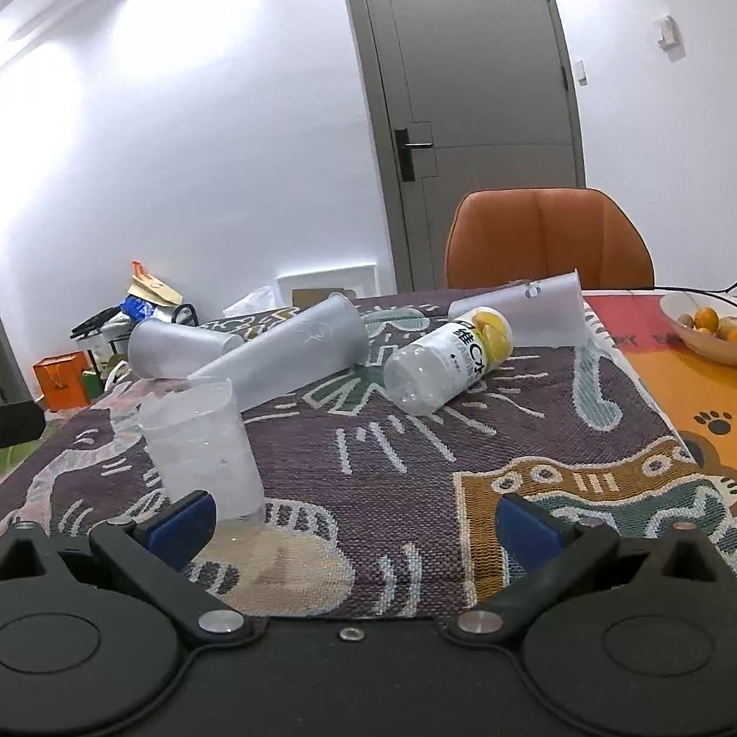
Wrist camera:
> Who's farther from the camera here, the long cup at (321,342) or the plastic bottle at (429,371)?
The long cup.
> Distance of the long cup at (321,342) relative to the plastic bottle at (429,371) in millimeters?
Approx. 131 mm.
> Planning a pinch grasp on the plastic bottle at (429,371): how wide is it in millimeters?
Approx. 58 mm.
